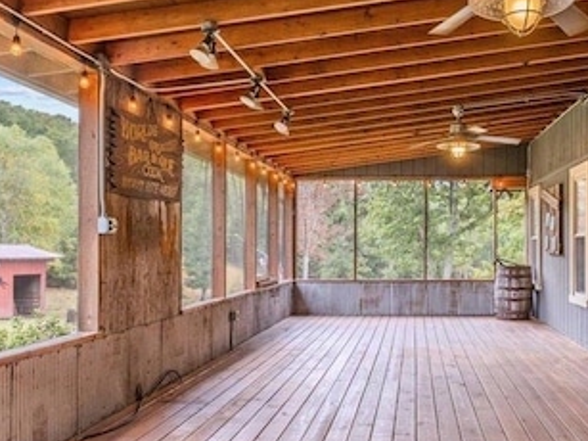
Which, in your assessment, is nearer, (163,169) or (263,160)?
(163,169)

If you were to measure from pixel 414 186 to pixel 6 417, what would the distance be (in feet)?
27.3

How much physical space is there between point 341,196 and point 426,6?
6.95 metres

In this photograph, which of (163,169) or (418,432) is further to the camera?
(163,169)

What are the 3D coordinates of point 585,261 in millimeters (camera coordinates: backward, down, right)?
(-6446, 483, 3416)

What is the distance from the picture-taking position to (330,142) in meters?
8.67

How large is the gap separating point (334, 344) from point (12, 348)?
4.31m

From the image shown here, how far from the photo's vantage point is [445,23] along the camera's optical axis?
11.2 feet

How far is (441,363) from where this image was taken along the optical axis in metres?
6.00

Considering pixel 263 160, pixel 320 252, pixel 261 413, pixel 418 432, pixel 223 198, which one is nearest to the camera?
pixel 418 432

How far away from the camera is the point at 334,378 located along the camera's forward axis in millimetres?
5527

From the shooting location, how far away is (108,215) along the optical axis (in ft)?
15.1

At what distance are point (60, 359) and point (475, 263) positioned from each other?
7975 millimetres

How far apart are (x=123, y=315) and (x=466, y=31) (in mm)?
3502

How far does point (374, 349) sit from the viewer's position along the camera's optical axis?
22.9ft

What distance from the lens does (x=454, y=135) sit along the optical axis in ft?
22.1

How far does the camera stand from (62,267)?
14.4ft

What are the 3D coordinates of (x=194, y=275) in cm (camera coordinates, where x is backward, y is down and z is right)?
(-647, 57, -98)

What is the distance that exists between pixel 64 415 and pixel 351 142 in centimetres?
576

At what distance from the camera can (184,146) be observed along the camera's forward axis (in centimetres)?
626

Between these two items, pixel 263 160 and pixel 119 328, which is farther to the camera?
pixel 263 160

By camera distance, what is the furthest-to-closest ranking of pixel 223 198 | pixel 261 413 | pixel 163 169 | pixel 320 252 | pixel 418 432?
pixel 320 252 > pixel 223 198 > pixel 163 169 > pixel 261 413 > pixel 418 432

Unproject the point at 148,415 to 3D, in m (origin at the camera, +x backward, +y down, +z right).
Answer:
(-4.60, 1.42, -1.02)
